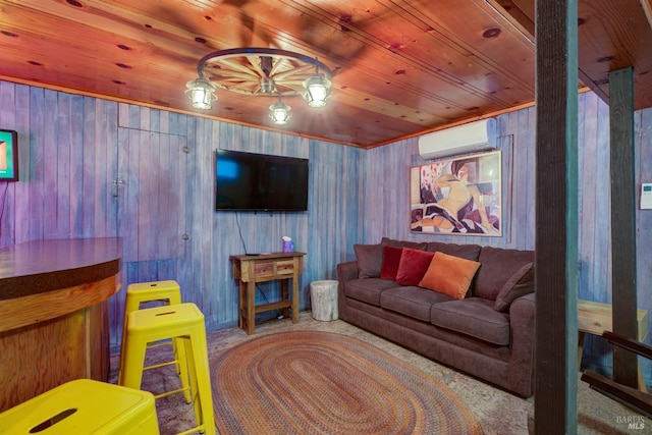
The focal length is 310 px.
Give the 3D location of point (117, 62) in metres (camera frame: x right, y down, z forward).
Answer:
(-1.48, -1.10, 2.24)

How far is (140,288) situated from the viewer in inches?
86.1

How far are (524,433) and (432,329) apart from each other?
963 mm

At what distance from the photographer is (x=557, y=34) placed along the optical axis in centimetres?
72

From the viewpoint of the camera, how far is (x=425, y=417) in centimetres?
194

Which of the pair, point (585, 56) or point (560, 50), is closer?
point (560, 50)

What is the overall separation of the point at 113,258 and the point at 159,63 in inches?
62.3

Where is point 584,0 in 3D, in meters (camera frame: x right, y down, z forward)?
(0.90, -0.76, 1.09)

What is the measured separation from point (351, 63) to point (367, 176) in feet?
8.64

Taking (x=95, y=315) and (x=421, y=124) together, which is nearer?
(x=95, y=315)

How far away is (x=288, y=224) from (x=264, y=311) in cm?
110

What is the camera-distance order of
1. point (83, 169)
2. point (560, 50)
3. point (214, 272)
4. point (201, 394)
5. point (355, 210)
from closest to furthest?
point (560, 50) < point (201, 394) < point (83, 169) < point (214, 272) < point (355, 210)

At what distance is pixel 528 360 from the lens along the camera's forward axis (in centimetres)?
211

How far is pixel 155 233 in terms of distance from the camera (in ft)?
10.2

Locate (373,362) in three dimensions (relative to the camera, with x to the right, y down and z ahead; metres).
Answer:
(0.40, 1.23, 2.67)

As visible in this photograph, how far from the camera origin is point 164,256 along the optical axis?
10.4ft

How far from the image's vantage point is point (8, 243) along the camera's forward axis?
8.20 ft

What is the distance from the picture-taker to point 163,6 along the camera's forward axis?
1.61 m

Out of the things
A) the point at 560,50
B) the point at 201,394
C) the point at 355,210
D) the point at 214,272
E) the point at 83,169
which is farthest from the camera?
the point at 355,210

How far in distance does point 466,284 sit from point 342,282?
4.51 ft

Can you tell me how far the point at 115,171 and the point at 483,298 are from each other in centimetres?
357

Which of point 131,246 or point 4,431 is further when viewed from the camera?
point 131,246

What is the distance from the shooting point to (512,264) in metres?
2.76
